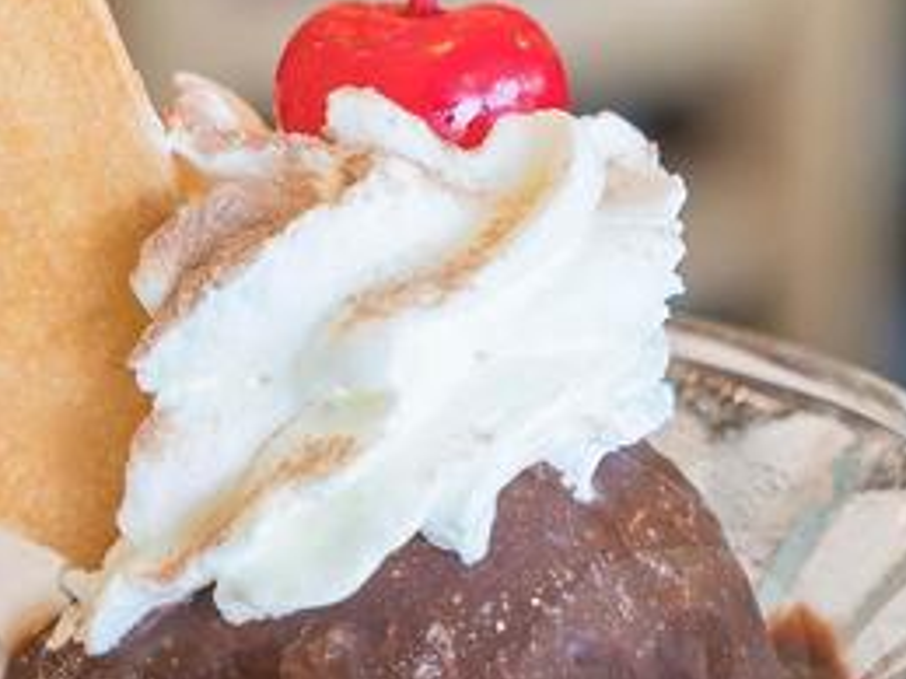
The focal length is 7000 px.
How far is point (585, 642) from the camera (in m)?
0.568
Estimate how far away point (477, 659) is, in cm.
56.6
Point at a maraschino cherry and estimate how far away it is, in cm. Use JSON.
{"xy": [407, 33], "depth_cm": 58.3}
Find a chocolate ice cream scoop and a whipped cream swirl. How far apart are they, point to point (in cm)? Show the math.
Chocolate ice cream scoop: pixel (453, 652), depth ≈ 56.5 cm
Whipped cream swirl: pixel (376, 348), depth ≈ 55.9 cm
Offset in the image plane ≈ 2.5 cm
Depth offset = 56.5 - 55.9 = 0.6 cm
Distance = √(offset in the image plane² + depth offset²) = √(2.5² + 0.6²) = 2.6 cm
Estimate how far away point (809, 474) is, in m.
0.603
